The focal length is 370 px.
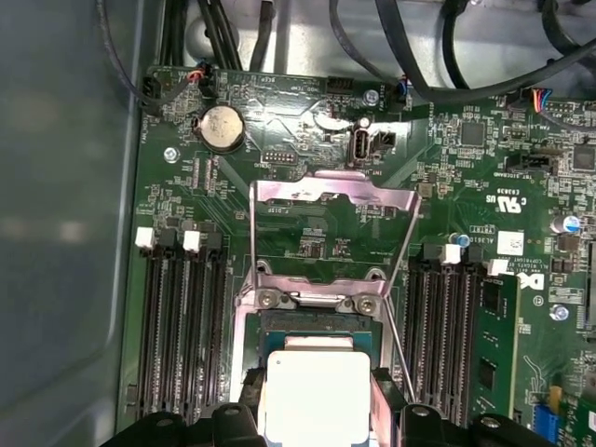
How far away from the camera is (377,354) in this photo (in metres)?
0.17

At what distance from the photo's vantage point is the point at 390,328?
0.576ft

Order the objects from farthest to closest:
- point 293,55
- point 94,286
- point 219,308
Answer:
1. point 293,55
2. point 219,308
3. point 94,286

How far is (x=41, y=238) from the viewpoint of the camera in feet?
0.38

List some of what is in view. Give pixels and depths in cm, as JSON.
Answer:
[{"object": "socket", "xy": [312, 321], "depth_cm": 16.0}]

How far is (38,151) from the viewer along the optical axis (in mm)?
112

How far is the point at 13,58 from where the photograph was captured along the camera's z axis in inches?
3.94

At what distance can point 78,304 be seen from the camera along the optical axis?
0.14m

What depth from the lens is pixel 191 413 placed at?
171 millimetres

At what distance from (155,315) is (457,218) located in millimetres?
152

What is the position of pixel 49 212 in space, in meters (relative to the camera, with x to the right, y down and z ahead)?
(-0.081, -0.005, 0.120)

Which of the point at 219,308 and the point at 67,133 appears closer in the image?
the point at 67,133

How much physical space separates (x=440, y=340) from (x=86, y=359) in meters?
0.16

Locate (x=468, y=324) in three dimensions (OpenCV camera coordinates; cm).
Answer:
(8.2, 4.6, 17.4)

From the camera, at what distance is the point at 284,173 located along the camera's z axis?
0.18 meters

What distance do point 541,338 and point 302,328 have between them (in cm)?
12.1

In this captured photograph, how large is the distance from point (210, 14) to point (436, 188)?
145 millimetres
